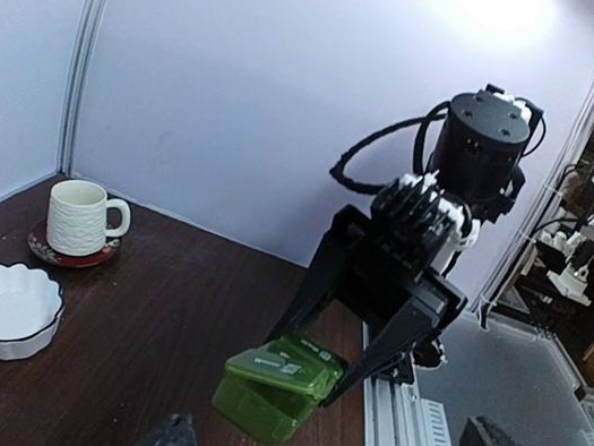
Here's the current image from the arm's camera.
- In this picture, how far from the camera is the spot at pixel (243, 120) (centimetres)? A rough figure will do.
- Somewhere near 72 centimetres.
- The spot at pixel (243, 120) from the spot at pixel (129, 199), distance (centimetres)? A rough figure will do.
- The distance is about 33 centimetres.
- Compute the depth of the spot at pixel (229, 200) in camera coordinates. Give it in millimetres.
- The camera is 782 millimetres from the spot at pixel (229, 200).
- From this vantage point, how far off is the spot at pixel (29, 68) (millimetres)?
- About 568 millimetres from the camera.
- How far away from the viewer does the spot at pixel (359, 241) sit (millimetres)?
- 231 millimetres, roughly.
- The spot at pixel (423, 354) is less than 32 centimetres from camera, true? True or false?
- False.
